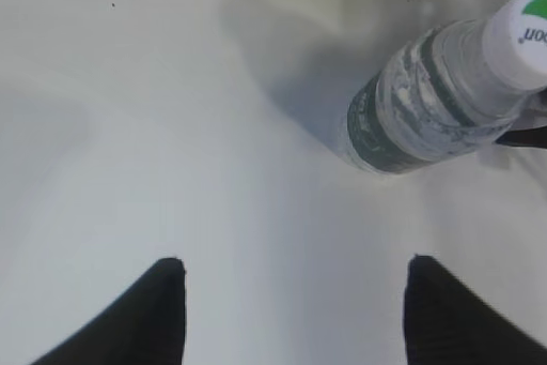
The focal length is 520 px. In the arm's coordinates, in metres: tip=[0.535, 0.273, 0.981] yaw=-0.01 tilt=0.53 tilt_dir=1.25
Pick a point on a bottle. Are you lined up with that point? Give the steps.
Bottle: at (447, 93)
Spot straight below the gripper: (233, 253)
Gap right in the image ≈ 0.075 m
Gap up in the image ≈ 0.070 m
Image right, in the arm's axes = (cos(yaw), sin(yaw)) = (cos(-0.01), sin(-0.01)) = (1.000, -0.010)
Image up, in the arm's axes = (-sin(yaw), cos(yaw)) = (0.010, 1.000)
Move = gap right × image right + gap up × image up = 0.075 × (1.000, -0.010) + 0.070 × (0.010, 1.000) = (0.076, 0.069) m
Goal = tip + move = (0.535, 0.273) + (0.076, 0.069) = (0.611, 0.342) m
Length of the move = √(0.076² + 0.069²) = 0.103 m
Lined up (within 0.02 m)? 0.103 ≥ 0.02, so no
